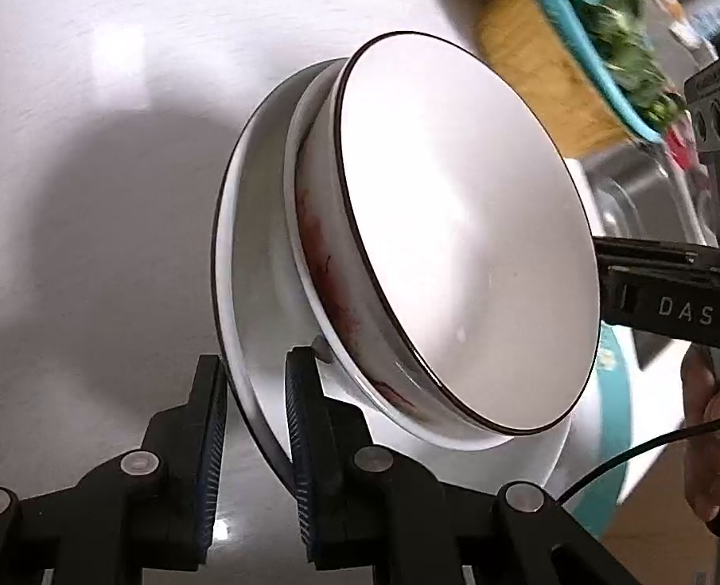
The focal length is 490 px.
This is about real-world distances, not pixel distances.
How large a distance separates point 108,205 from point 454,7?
0.53 metres

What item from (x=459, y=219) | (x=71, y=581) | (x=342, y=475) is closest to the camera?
(x=71, y=581)

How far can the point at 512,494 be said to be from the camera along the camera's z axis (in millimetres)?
75

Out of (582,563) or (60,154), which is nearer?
(582,563)

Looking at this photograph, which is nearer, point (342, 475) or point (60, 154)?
point (342, 475)

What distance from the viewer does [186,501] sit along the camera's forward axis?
0.231 ft

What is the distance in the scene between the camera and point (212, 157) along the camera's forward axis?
0.29m

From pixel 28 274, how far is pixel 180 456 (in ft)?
0.62

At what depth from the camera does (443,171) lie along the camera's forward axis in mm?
173

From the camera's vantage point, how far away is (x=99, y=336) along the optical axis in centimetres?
22.4

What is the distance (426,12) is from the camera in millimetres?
512

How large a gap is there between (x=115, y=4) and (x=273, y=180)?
26.6 centimetres

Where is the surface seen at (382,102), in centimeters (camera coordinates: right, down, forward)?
(0.9, -6.2, 15.5)

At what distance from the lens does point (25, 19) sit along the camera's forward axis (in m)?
0.23

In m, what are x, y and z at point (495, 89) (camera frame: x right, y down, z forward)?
(0.057, -0.078, 0.180)

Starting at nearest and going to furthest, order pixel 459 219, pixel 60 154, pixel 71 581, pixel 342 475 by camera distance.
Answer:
pixel 71 581
pixel 342 475
pixel 459 219
pixel 60 154

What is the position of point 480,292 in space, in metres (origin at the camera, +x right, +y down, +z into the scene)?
(0.044, 0.001, 0.175)

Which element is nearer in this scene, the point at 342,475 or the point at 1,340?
the point at 342,475

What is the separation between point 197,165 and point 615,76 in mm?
466

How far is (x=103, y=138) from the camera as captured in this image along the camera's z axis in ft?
0.81

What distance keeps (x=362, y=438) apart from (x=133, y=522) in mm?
45

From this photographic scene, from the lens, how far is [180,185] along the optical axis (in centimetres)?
27.3
